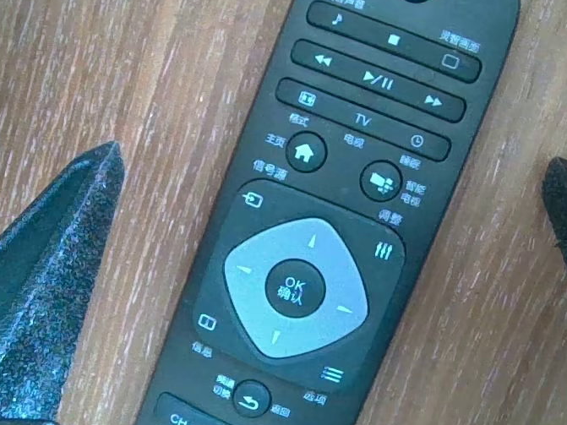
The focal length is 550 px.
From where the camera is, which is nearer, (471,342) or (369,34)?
(369,34)

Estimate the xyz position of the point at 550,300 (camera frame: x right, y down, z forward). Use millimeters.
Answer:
(67, 22, 137)

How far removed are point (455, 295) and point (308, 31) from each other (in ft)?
0.25

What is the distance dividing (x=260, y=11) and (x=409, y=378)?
102 millimetres

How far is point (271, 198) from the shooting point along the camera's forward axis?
4.84 inches

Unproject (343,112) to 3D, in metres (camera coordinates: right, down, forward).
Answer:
(0.013, -0.022, 0.118)

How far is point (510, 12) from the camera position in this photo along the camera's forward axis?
0.373 feet

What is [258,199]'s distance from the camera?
0.12m

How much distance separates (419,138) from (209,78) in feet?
0.19

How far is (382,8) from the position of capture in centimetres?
11.5

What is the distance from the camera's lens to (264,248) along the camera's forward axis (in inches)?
4.88

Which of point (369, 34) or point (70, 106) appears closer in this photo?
point (369, 34)

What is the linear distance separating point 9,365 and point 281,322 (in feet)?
0.21

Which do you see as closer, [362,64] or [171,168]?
[362,64]

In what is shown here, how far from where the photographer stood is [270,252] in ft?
0.41

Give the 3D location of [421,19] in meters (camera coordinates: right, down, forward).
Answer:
(0.029, -0.041, 0.115)

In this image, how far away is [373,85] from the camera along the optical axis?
0.12 meters

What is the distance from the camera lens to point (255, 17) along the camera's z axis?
13.6 centimetres

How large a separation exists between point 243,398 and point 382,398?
4.0 cm

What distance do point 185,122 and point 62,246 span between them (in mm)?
61

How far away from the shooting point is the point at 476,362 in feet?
0.47
